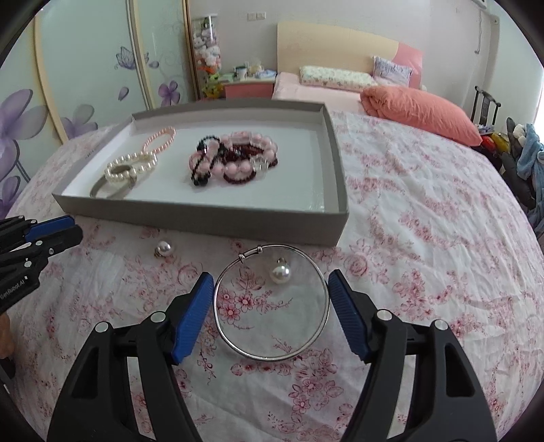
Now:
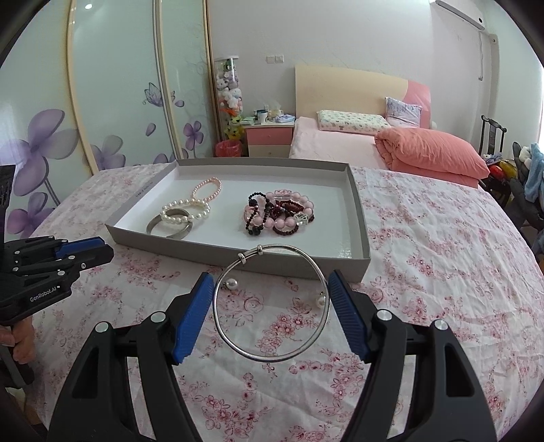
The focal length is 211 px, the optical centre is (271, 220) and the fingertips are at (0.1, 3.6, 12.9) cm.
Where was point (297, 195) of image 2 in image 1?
[258, 136]
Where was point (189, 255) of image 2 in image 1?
[127, 216]
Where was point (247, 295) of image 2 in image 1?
[182, 263]
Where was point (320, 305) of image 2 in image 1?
[276, 279]
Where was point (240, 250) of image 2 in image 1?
[180, 205]
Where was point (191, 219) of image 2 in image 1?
[133, 173]
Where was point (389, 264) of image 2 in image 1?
[375, 222]
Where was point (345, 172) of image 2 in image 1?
[321, 113]
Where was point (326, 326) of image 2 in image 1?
[284, 309]
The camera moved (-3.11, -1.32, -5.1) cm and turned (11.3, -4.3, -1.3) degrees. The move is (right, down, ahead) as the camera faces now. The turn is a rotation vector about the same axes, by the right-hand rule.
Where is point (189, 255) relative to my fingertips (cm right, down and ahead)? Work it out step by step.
Match in image 1: (127, 216)
Lens distortion: too large to triangulate
Depth ≈ 20.8 cm
Right of the camera ≈ -8.7 cm
Down from the camera ≈ 3.7 cm
Offset = (right, down, depth) - fingertips = (-8.7, 3.7, 20.8) - (0.1, 3.6, 12.9) = (-8.8, 0.1, 7.9) cm
Is that point where the fingertips would close? no
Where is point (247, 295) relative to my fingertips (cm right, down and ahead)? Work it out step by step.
Match in image 1: (182, 263)
Lens distortion: too large to triangulate
Depth ≈ 18.4 cm
Right of the camera ≈ -2.2 cm
Down from the camera ≈ 6.9 cm
Offset = (right, down, depth) - fingertips = (-2.2, 6.9, 18.4) - (0.1, 3.6, 12.9) = (-2.3, 3.3, 5.5) cm
Is that point where the fingertips would close? no
